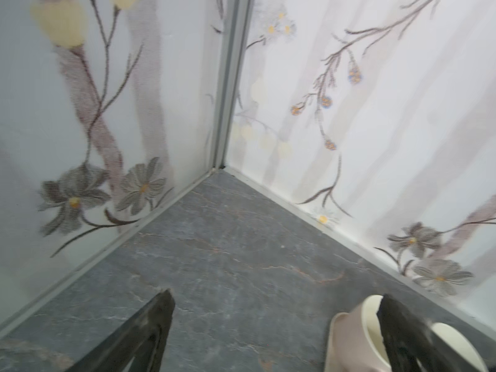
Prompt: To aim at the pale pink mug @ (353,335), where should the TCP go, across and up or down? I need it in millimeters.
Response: right 104mm and down 198mm

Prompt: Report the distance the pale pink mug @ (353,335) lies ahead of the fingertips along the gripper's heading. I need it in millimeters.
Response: 95mm

